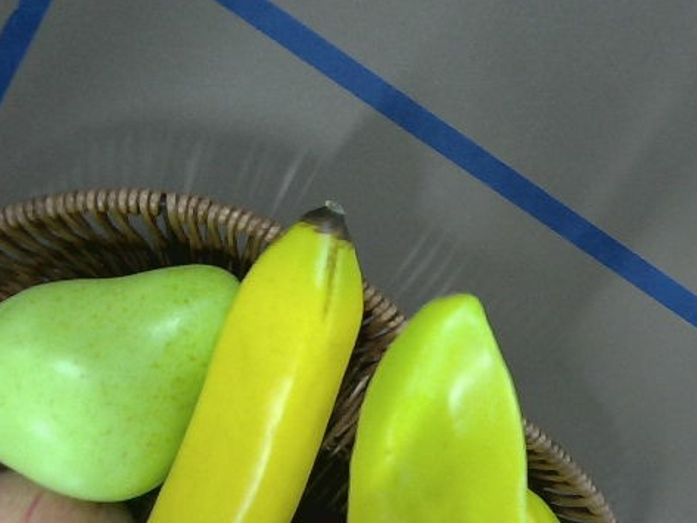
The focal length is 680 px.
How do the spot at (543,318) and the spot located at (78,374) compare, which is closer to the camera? The spot located at (78,374)
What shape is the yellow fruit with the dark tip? Long and tapered at the tip.
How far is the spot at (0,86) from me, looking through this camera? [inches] 9.7 inches
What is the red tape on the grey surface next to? The tape is blue, not red.
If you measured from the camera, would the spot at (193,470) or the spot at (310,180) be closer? The spot at (193,470)
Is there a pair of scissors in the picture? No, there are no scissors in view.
